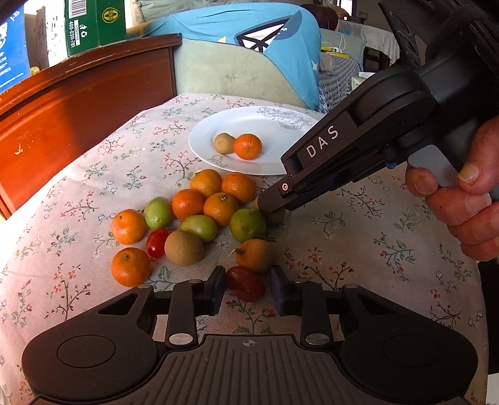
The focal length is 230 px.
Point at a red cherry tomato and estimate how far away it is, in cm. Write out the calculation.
Position in the image: (246, 286)
Opposite edges: (229, 268), (260, 299)
Size in the image = √((260 - 229)² + (299 - 268)²) = 44 px
Real size ≈ 2.9 cm
Depth = focal length × real size / size in the image = 230 × 2.9 / 44 = 15.2 cm
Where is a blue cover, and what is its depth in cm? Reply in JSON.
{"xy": [283, 31], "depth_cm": 31.9}
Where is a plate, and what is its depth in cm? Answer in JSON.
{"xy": [278, 127], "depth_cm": 34.6}
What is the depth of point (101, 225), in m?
0.21
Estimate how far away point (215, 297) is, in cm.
10.5
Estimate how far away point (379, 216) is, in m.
0.22
